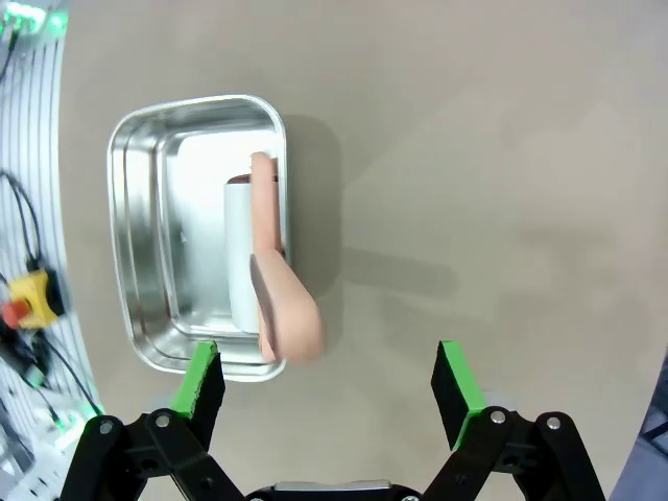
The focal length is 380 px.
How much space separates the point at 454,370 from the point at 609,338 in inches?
10.31

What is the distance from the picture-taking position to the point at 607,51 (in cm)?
22.0

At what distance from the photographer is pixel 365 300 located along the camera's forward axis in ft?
0.935

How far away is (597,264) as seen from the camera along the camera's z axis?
0.259 metres

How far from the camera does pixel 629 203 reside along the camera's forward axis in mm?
245

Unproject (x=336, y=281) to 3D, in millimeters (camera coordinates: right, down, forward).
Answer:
(0, 19, 284)

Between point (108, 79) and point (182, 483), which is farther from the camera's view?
point (108, 79)

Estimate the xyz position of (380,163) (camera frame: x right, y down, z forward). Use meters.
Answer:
(0.031, -0.066, 0.262)

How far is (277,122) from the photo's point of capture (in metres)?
0.207

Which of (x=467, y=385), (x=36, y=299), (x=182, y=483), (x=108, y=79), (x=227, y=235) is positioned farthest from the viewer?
(x=36, y=299)

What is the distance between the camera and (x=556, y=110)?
23.8 cm

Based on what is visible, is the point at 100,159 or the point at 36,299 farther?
the point at 36,299

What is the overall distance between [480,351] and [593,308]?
0.107 meters

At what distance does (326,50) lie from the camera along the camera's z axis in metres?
0.247

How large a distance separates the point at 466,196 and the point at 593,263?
125 millimetres

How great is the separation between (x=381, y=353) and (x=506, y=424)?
0.688 feet

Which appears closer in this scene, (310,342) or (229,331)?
(310,342)

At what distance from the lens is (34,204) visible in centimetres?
46.1

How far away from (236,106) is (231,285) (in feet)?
0.384

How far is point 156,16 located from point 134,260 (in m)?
0.206

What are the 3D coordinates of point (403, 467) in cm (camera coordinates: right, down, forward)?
(6.3, 19.8, 31.5)

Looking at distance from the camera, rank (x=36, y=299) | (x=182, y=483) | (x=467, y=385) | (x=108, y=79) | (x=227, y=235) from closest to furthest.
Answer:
(x=182, y=483)
(x=467, y=385)
(x=227, y=235)
(x=108, y=79)
(x=36, y=299)

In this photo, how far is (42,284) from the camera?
447 millimetres
